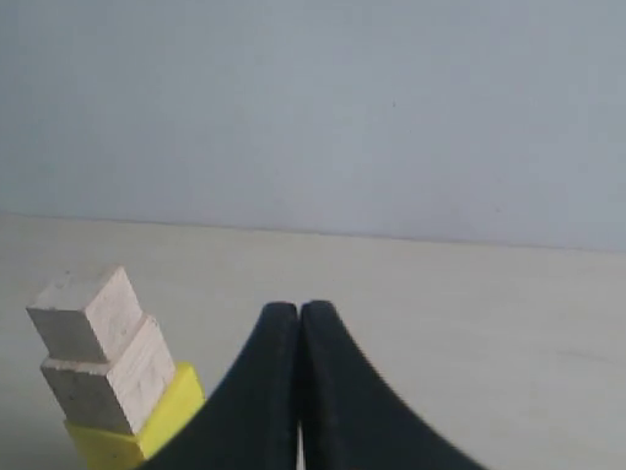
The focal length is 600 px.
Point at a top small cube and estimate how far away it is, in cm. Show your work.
Location: (87, 313)
Edge pixels: (43, 338), (134, 294)
Apparent size = √((134 - 43)² + (338 - 294)²) = 101 px
Real size ≈ 5.4 cm
Depth = focal length · real size / apparent size = 600 · 5.4 / 101 = 32.1 cm
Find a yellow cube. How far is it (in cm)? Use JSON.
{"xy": [112, 454], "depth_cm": 38.0}
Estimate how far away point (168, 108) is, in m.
0.702
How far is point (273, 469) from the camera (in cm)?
6.5
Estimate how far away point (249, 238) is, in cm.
75.1
